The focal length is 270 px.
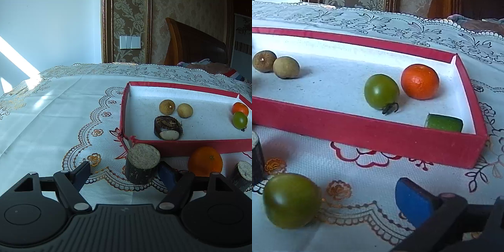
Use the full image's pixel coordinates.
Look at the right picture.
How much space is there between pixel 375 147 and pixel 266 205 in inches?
4.01

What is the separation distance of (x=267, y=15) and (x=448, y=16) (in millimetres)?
824

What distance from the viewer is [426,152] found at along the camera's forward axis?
0.212 metres

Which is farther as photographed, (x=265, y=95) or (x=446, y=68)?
(x=446, y=68)

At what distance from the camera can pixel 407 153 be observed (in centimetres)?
21.6

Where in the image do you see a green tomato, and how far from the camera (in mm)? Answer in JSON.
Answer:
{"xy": [291, 199], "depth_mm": 139}

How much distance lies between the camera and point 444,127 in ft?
0.683

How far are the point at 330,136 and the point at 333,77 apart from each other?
12.0cm

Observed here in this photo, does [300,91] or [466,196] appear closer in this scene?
[466,196]

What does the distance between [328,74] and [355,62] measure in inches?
1.97

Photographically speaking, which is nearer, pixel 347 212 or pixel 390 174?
pixel 347 212

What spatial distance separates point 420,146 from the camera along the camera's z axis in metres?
0.208

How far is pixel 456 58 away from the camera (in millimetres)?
340

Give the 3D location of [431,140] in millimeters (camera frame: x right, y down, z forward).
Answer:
(41, 11, 202)

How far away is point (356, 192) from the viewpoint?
184 mm

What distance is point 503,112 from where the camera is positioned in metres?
0.306

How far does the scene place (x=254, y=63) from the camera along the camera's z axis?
0.973ft

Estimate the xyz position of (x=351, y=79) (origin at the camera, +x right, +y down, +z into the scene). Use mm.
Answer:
(-31, -55, 317)
